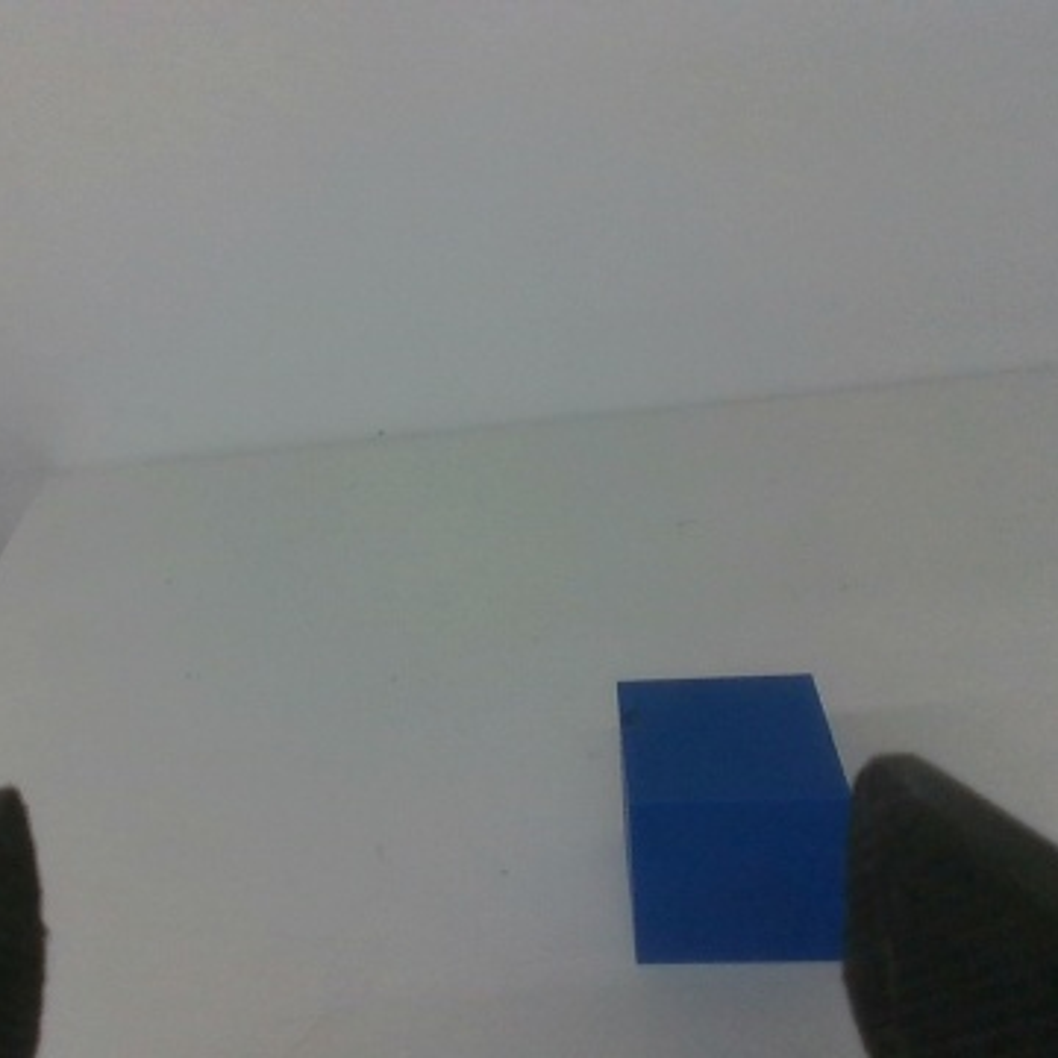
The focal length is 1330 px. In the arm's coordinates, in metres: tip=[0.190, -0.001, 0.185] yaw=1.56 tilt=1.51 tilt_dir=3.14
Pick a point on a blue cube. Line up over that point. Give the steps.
Blue cube: at (730, 809)
Going straight down, the gripper lands: below the picture
Offset right in the picture ≈ 0.055 m
Offset up in the picture ≈ 0.152 m
Picture right, in the arm's axes = (cos(yaw), sin(yaw)) = (cos(1.56), sin(1.56)) = (0.011, 1.000)
Picture up, in the arm's axes = (-sin(yaw), cos(yaw)) = (-1.000, 0.011)
Move = offset right * picture right + offset up * picture up = 0.055 * (0.011, 1.000) + 0.152 * (-1.000, 0.011) = (-0.151, 0.057) m
Target = tip + move = (0.190, -0.001) + (-0.151, 0.057) = (0.039, 0.056) m
Length of the move = sqrt((-0.151)^2 + 0.057^2) = 0.161 m
Lined up before moving (within 0.02 m)? 0.161 >= 0.02, so no
